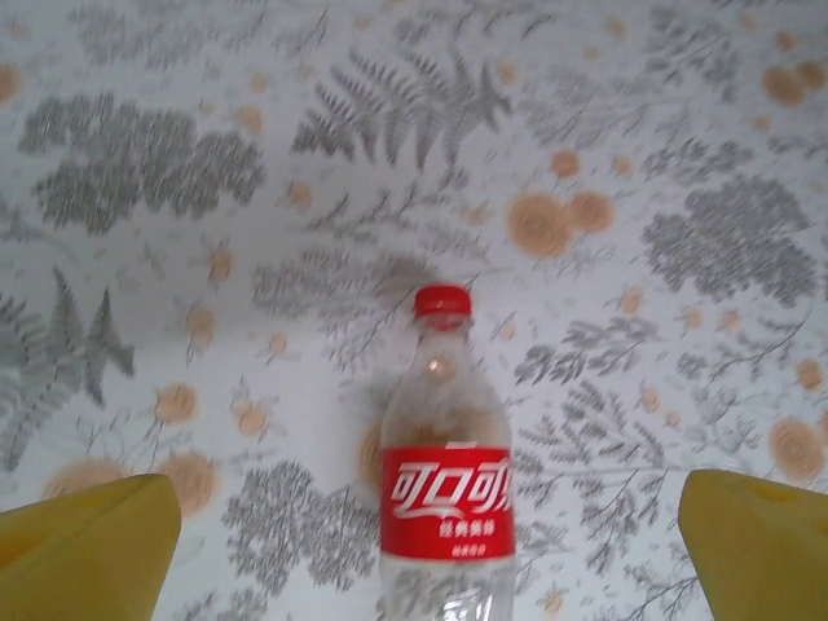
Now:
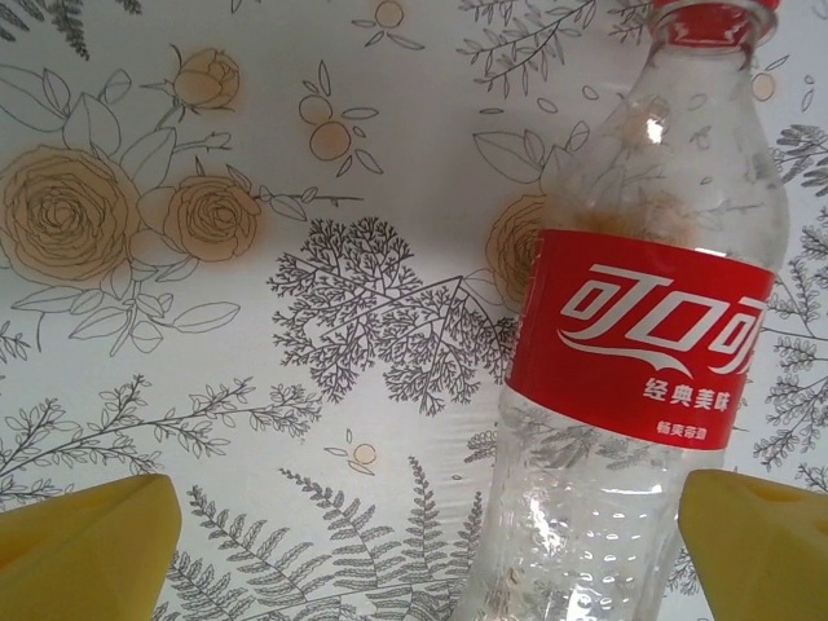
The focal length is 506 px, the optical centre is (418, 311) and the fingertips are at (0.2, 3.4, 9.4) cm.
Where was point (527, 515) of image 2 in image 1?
out of view
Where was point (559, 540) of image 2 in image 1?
out of view
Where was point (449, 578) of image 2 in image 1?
out of view
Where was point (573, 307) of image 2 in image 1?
[396, 493]
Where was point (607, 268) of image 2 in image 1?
[407, 465]
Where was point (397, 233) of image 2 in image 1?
[301, 468]
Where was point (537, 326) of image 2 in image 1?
[383, 509]
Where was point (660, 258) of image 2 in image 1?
[430, 453]
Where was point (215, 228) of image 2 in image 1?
[184, 491]
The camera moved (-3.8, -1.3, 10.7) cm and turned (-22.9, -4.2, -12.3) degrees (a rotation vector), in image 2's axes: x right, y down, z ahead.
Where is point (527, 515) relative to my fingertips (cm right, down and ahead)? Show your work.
Match in image 1: out of view, so can't triangulate
Depth ≈ 13.9 cm
Right of the camera = (x − centre x) × depth / focal length = (527 − 418) × 13.9 / 506 = 3.0 cm
Down from the camera = (y − centre y) × depth / focal length = (515 − 311) × 13.9 / 506 = 5.6 cm
From the fingertips = (right, down, depth) − fingertips = (3.0, 5.6, 13.9) − (0.2, 3.4, 9.4) = (2.8, 2.2, 4.5) cm
Is that point where the fingertips would close? no
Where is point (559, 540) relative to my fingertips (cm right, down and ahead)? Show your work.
Match in image 1: out of view, so can't triangulate
Depth ≈ 13.4 cm
Right of the camera = (x − centre x) × depth / focal length = (559 − 418) × 13.4 / 506 = 3.7 cm
Down from the camera = (y − centre y) × depth / focal length = (540 − 311) × 13.4 / 506 = 6.1 cm
From the fingertips = (right, down, depth) − fingertips = (3.7, 6.1, 13.4) − (0.2, 3.4, 9.4) = (3.5, 2.7, 4.0) cm
Is that point where the fingertips would close? no
